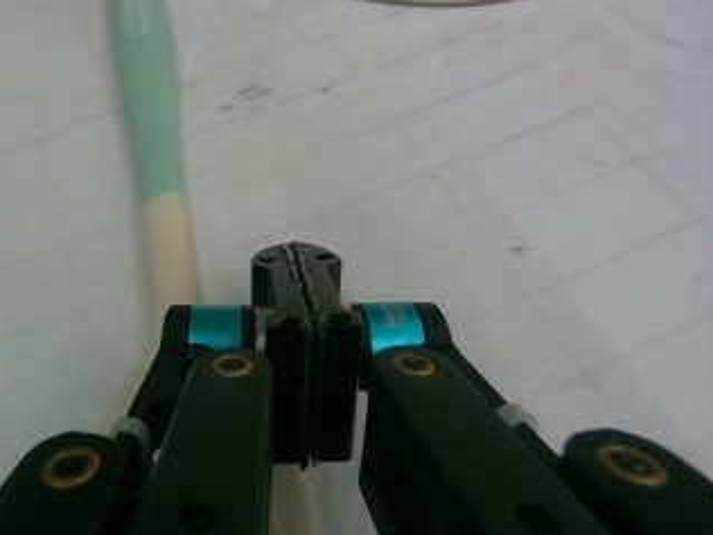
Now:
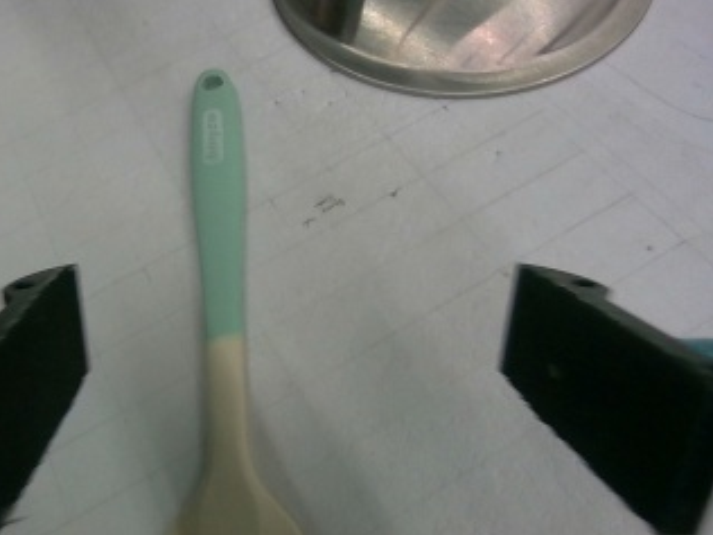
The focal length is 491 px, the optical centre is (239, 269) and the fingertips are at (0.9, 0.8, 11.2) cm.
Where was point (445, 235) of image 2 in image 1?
[373, 133]
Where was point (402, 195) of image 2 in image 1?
[334, 91]
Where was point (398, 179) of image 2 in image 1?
[332, 76]
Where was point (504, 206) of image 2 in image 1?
[443, 110]
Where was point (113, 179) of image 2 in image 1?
[31, 53]
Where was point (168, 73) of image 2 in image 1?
out of view
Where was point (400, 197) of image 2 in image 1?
[331, 93]
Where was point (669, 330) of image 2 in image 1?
[604, 246]
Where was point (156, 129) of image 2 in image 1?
[84, 12]
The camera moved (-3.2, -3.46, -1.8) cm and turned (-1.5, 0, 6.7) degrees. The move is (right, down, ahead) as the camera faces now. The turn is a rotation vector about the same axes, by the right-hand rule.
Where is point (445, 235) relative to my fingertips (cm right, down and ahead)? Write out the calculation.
In image 1: (373, 133)
Lens distortion: small
Without the rotation = (373, 133) rotated by (1.5, 0, -6.7) degrees = (356, 104)
Shift in y = 104 - 235 = -131 px
Pixels from centre = 104 - 269 = -165 px
Depth = (focal length * move down - pixels from centre * move ahead) / shift = (491 * (-3.46) - (-165) * (-1.8)) / (-131) = (-1698.86 - 297) / (-131) = -1995.86 / (-131) = 15.2 cm
Right of the camera = (x - centre x) * depth / focal length = (445 - 239) * 15.2 / 491 = 6.4 cm
Down from the camera = (y - centre y) * depth / focal length = (235 - 269) * 15.2 / 491 = -1.1 cm
Offset = (right, down, depth) - fingertips = (6.4, -1.1, 15.2) - (0.9, 0.8, 11.2) = (5.5, -1.9, 4.0) cm
Between the fingers? no
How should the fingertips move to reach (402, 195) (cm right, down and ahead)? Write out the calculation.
In image 1: (334, 91)
Lens distortion: small
Without the rotation = (334, 91) rotated by (1.5, 0, -6.7) degrees = (313, 66)
Shift in y = 66 - 195 = -129 px
Pixels from centre = 66 - 269 = -203 px
Depth = (focal length * move down - pixels from centre * move ahead) / shift = (491 * (-3.46) - (-203) * (-1.8)) / (-129) = (-1698.86 - 365.4) / (-129) = -2064.26 / (-129) = 16.0 cm
Right of the camera = (x - centre x) * depth / focal length = (402 - 239) * 16.0 / 491 = 5.3 cm
Down from the camera = (y - centre y) * depth / focal length = (195 - 269) * 16.0 / 491 = -2.4 cm
Offset = (right, down, depth) - fingertips = (5.3, -2.4, 16.0) - (0.9, 0.8, 11.2) = (4.4, -3.2, 4.8) cm
Between the fingers? no
